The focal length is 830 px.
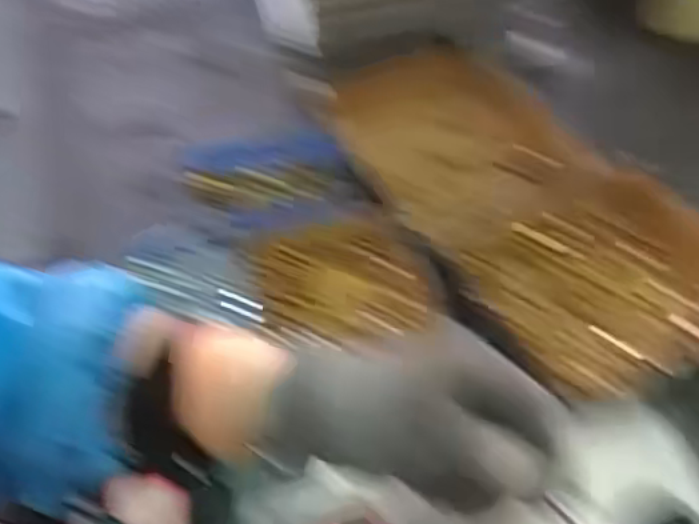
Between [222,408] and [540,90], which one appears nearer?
[222,408]

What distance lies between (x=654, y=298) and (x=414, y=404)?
0.370m

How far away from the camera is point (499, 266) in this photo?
2.282 feet

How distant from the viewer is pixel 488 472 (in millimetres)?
351

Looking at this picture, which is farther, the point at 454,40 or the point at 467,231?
the point at 454,40

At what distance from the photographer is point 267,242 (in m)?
0.692

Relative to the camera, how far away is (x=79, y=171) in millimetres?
821

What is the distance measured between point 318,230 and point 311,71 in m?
0.193

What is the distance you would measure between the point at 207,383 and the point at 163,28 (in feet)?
2.043

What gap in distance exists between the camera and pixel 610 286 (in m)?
0.678

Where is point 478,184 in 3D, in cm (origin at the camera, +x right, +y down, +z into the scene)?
(11.8, -7.1, 76.6)

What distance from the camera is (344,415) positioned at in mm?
386

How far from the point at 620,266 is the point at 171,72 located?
49.8 cm

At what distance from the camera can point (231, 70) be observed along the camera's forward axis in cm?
85.2

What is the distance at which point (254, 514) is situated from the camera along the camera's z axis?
0.462 meters

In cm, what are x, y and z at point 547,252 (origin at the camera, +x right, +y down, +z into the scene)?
(16.6, -0.8, 69.9)

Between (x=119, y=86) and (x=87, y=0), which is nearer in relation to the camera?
(x=119, y=86)

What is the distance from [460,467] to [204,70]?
2.024 ft

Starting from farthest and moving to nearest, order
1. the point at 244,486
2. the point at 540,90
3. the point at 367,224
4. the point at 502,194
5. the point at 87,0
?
1. the point at 87,0
2. the point at 540,90
3. the point at 502,194
4. the point at 367,224
5. the point at 244,486

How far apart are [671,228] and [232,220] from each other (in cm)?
36.6

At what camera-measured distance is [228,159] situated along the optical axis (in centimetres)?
77.3

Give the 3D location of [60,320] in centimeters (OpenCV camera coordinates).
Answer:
(-14.1, 2.9, 40.9)

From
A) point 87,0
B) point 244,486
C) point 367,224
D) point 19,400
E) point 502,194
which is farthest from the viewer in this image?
point 87,0
